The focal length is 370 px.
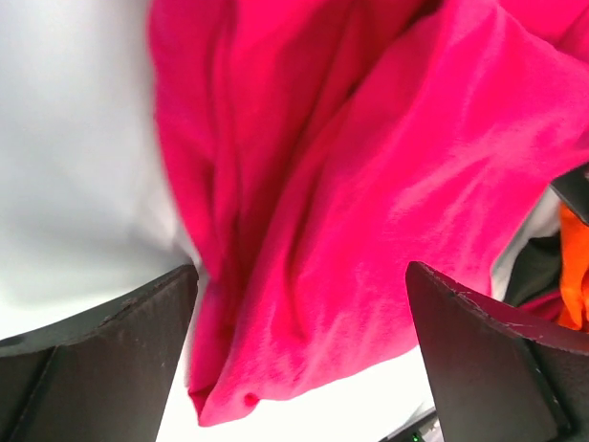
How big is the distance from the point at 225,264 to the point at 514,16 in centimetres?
15.1

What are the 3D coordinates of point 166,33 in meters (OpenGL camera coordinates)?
(-0.032, 0.047, -0.094)

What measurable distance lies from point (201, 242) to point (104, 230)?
3.3 cm

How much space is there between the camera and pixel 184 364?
183 mm

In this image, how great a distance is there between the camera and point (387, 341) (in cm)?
20.2

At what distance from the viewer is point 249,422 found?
10.13 inches

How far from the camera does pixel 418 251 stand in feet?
0.573

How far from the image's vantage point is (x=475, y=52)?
117 millimetres

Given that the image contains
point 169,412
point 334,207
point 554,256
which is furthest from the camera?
point 554,256

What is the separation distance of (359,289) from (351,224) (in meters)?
0.036

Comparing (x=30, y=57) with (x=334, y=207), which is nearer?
(x=30, y=57)

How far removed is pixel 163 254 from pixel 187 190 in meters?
0.030

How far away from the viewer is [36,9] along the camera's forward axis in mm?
83

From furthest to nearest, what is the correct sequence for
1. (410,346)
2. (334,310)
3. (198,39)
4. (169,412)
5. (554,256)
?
(554,256) → (410,346) → (169,412) → (334,310) → (198,39)

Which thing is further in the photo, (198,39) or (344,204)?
(344,204)

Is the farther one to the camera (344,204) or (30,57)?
(344,204)

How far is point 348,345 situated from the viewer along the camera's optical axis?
0.177 meters

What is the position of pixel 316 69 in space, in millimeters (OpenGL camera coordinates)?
(7, 47, -116)

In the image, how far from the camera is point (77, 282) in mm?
127

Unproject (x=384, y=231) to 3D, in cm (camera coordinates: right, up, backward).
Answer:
(3.8, -0.4, -15.7)

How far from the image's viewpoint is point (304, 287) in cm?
13.5

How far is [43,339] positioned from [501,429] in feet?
0.319

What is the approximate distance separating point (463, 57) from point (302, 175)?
0.202 feet
